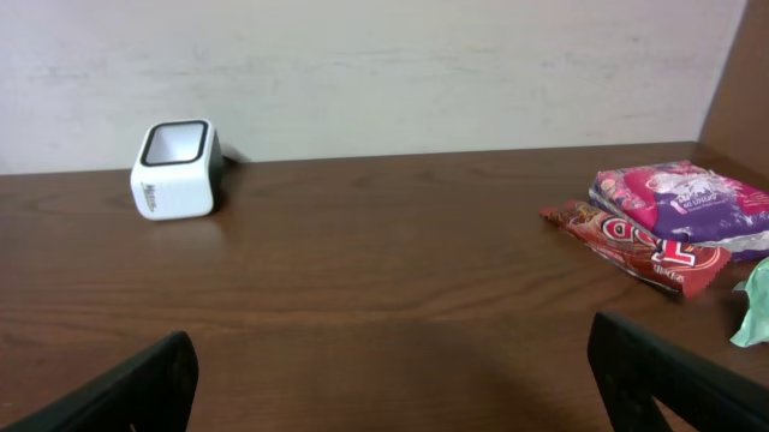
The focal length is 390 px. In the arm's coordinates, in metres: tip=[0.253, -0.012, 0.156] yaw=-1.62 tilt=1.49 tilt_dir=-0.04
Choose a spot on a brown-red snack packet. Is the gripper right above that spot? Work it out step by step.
Brown-red snack packet: at (679, 265)
Where the gripper would land: below the picture
Gap right in the picture ~ 0.235 m
Gap up in the picture ~ 0.186 m
Picture right, in the arm's axes = (cos(yaw), sin(yaw)) = (cos(-1.62), sin(-1.62)) = (-0.049, -0.999)
Picture up, in the arm's axes = (-sin(yaw), cos(yaw)) = (0.999, -0.049)
Move = gap right * picture right + gap up * picture up = 0.235 * (-0.049, -0.999) + 0.186 * (0.999, -0.049) = (0.174, -0.244) m
New position = tip + move = (0.253, -0.012) + (0.174, -0.244) = (0.427, -0.256) m
Distance to move = sqrt(0.174**2 + (-0.244)**2) = 0.300 m
Lined up (within 0.02 m)? 0.300 >= 0.02, so no
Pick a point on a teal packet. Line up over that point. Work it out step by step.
Teal packet: at (753, 287)
Where the gripper would land: below the picture
Gap right in the picture ~ 0.273 m
Gap up in the picture ~ 0.161 m
Picture right, in the arm's axes = (cos(yaw), sin(yaw)) = (cos(-1.62), sin(-1.62)) = (-0.049, -0.999)
Picture up, in the arm's axes = (-sin(yaw), cos(yaw)) = (0.999, -0.049)
Move = gap right * picture right + gap up * picture up = 0.273 * (-0.049, -0.999) + 0.161 * (0.999, -0.049) = (0.147, -0.281) m
New position = tip + move = (0.253, -0.012) + (0.147, -0.281) = (0.400, -0.293) m
Distance to move = sqrt(0.147**2 + (-0.281)**2) = 0.317 m
Lined up before moving (within 0.02 m)? 0.317 >= 0.02, so no
